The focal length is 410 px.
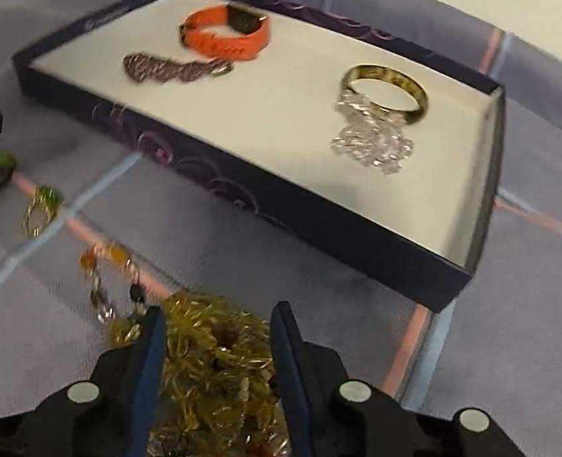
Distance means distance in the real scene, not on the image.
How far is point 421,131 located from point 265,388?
18.9 cm

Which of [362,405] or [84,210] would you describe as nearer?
[362,405]

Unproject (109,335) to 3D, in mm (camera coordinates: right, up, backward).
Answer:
(-65, -42, -141)

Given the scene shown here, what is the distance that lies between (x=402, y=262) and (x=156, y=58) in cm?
21.1

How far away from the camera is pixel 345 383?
3.25 inches

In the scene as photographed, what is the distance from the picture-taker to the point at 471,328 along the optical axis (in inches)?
6.41

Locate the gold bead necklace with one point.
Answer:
(216, 395)

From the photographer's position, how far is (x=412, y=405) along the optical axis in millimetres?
138

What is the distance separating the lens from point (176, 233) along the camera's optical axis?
0.576 feet

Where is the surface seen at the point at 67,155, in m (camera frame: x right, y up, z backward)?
(-0.117, 0.040, -0.198)

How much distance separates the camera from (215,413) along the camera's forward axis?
117 millimetres

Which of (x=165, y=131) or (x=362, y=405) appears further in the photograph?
(x=165, y=131)

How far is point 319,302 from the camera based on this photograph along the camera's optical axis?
16.3cm

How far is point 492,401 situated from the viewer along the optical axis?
14.1cm

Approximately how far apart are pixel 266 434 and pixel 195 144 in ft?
0.40

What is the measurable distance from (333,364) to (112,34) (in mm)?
297

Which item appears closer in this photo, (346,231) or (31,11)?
(346,231)

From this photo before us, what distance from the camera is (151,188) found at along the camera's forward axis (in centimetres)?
19.0
